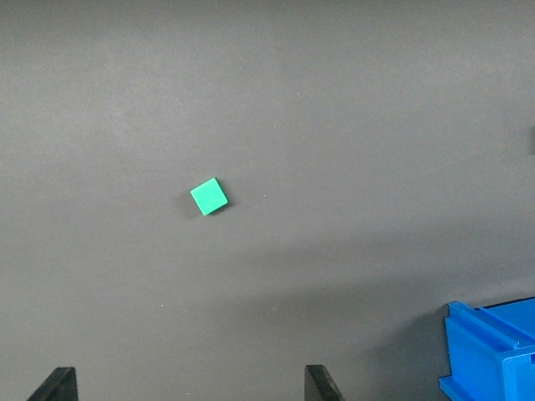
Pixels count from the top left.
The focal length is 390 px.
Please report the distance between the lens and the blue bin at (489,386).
18 in
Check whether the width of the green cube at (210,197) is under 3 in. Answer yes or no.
yes
